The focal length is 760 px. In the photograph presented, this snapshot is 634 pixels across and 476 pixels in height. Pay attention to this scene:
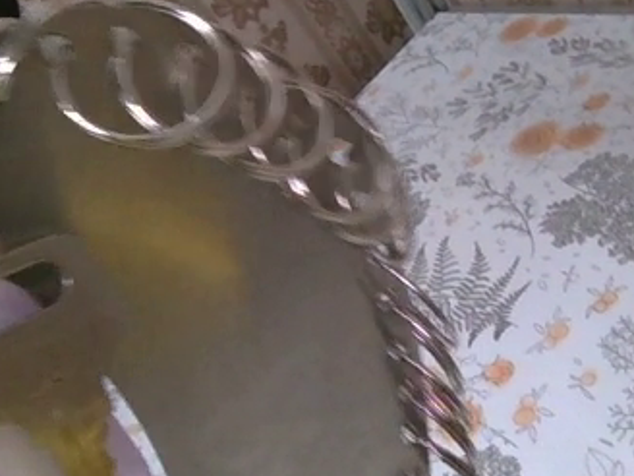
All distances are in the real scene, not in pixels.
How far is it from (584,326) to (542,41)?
1.126 feet

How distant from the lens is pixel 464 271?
0.55 metres

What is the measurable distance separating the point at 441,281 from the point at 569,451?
0.587 ft

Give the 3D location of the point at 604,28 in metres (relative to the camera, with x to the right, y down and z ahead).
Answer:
(0.255, -0.186, 0.659)

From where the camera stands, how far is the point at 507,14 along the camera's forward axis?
2.530ft

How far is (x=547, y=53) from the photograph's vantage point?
68.1cm

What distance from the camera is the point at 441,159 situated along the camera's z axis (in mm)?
665

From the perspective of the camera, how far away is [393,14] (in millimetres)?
914

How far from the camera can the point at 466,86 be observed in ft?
2.37

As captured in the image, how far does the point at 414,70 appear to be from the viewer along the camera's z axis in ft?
2.63

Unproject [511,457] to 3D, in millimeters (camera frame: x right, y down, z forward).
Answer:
(110, 125, 425)

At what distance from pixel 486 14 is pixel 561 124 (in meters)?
0.25

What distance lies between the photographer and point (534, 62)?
2.243 ft

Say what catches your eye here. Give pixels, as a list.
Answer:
- key (26, 370)

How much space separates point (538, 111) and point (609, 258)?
7.55 inches
